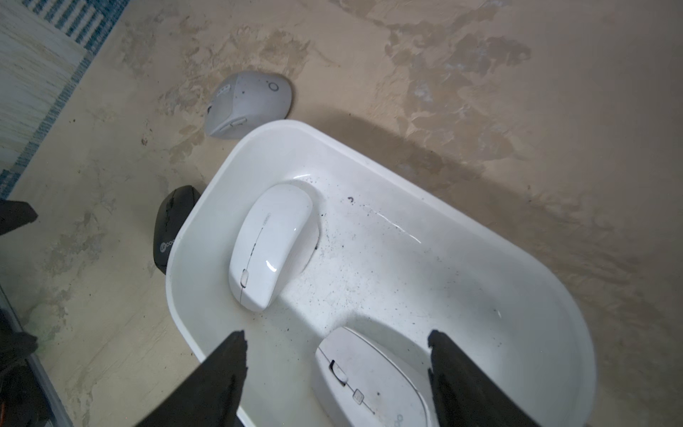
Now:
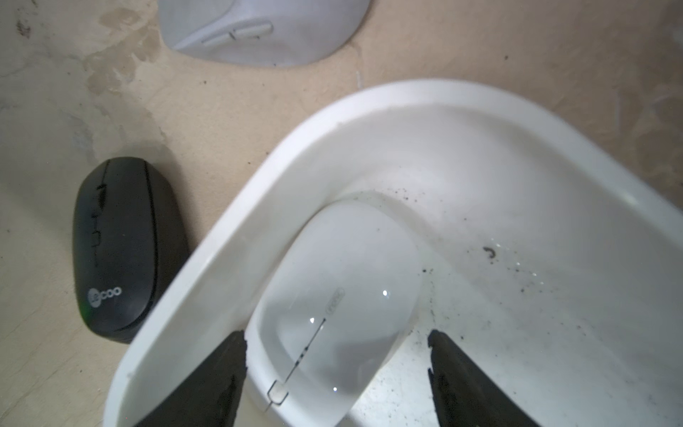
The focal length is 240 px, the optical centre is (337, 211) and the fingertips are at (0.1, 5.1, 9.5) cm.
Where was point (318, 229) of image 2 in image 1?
[266, 196]
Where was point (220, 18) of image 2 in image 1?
[226, 119]
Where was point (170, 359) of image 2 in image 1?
[191, 257]
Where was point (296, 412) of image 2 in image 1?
[253, 289]
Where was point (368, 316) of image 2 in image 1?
[281, 223]
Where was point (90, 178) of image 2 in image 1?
[166, 198]
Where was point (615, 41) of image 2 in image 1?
[391, 100]
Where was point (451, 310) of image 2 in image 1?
[336, 232]
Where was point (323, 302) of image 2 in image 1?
[262, 220]
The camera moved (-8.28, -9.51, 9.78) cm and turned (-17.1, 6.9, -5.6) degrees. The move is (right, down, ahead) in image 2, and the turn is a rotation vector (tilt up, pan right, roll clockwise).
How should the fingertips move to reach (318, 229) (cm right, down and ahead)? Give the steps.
Match in image 1: (266, 196)
Lens distortion: small
With the camera's turn undone = (266, 196) rotated by (17.1, -6.9, 5.6) degrees = (232, 108)
Disparity in y = 108 − 229 = -121 px
Pixels from centre = 108 − 211 = -103 px
Depth = (focal length × move down − pixels from centre × move ahead) / disparity = (240 × (-9.51) − (-103) × 9.78) / (-121) = (-2282.4 − (-1007.34)) / (-121) = -1275.06 / (-121) = 10.5 cm
Right of the camera = (x − centre x) × depth / focal length = (318 − 337) × 10.5 / 240 = -0.8 cm
Down from the camera = (y − centre y) × depth / focal length = (229 − 211) × 10.5 / 240 = 0.8 cm
Offset = (right, down, depth) − fingertips = (-0.8, 0.8, 10.5) − (0.1, 5.1, 9.5) = (-0.9, -4.3, 1.0) cm
Between the fingers? no
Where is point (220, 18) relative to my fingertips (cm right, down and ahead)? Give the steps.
Match in image 1: (226, 119)
Lens distortion: small
With the camera's turn undone = (226, 119) rotated by (17.1, -6.9, 5.6) degrees = (177, -5)
Disparity in x = 177 − 220 = -43 px
Pixels from centre = 177 − 337 = -160 px
Depth = (focal length × move right − pixels from centre × move ahead) / disparity = (240 × (-8.28) − (-160) × 9.78) / (-43) = (-1987.2 − (-1564.8)) / (-43) = -422.4 / (-43) = 9.8 cm
Right of the camera ≈ -4.8 cm
Down from the camera ≈ -7.3 cm
Offset = (right, down, depth) − fingertips = (-4.8, -7.3, 9.8) − (0.1, 5.1, 9.5) = (-4.9, -12.4, 0.3) cm
Between the fingers? no
